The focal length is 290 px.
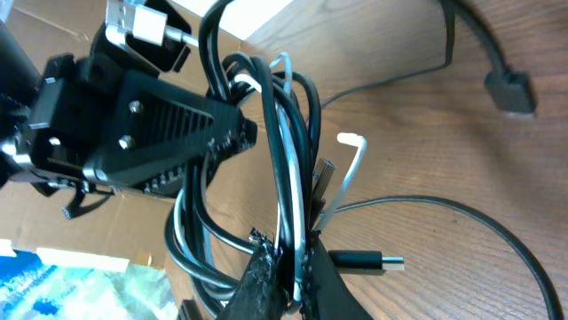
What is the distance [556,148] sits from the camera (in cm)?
18.1

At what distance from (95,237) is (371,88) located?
0.895 metres

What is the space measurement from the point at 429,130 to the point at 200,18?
871mm

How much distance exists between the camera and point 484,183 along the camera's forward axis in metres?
0.210

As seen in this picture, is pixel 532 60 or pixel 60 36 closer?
pixel 532 60

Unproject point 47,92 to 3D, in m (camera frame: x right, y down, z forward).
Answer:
(-0.119, -0.033, 0.145)

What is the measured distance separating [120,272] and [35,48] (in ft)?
2.213

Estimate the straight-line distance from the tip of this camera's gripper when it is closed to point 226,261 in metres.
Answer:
0.484

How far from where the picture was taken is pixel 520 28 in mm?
223

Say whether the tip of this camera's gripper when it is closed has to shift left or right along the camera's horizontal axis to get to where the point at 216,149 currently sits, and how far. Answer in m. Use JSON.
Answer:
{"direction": "left", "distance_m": 0.034}

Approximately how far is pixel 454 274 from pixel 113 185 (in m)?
0.233

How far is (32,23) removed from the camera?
731 mm

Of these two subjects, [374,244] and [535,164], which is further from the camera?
[374,244]

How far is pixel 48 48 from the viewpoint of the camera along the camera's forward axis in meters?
0.748

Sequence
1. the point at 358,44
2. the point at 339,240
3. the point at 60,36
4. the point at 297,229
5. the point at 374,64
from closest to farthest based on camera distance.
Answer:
the point at 297,229
the point at 339,240
the point at 374,64
the point at 358,44
the point at 60,36

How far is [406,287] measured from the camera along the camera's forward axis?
0.771 ft

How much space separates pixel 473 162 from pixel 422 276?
98 millimetres

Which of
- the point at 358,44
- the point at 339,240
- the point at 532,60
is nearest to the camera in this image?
the point at 532,60

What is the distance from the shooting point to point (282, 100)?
10.6cm

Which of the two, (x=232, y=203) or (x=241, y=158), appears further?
(x=241, y=158)

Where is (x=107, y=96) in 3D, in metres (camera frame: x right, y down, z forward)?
(-0.095, -0.034, 0.157)

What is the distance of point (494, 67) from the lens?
0.757 feet

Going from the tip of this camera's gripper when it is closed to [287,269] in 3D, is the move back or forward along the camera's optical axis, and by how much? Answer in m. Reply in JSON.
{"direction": "back", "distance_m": 0.020}

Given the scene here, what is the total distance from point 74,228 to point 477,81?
1001 mm

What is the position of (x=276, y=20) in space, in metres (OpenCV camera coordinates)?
(-0.013, -0.359, 0.750)

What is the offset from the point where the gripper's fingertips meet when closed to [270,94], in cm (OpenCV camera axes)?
(-0.4, -5.8, 1.1)

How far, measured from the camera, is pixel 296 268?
0.083m
